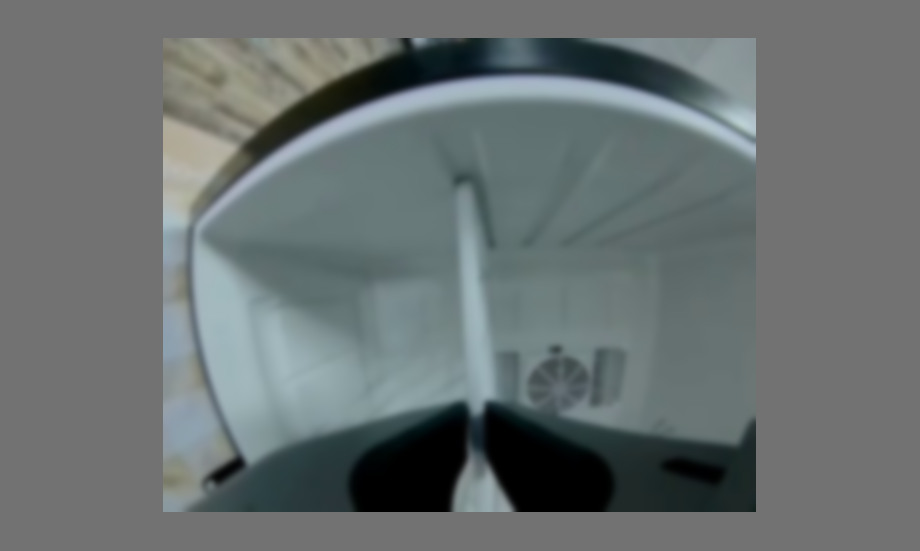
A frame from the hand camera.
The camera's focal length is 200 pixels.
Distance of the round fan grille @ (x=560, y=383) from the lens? Approximately 206 millimeters
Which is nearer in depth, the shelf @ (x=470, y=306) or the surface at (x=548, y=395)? The shelf @ (x=470, y=306)
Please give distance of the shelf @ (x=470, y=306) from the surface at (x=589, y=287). Approximately 187 millimeters
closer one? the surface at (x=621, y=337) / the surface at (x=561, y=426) The surface at (x=561, y=426)
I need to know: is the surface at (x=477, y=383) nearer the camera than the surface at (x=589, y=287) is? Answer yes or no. Yes
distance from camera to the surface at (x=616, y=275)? Approximately 205 millimeters
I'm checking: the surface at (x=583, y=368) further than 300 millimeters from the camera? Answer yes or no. No
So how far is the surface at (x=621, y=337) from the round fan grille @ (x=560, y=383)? Approximately 97 millimeters
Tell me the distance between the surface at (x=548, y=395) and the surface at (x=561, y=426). Approximately 193 millimeters
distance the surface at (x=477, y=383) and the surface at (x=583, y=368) Approximately 189 millimeters
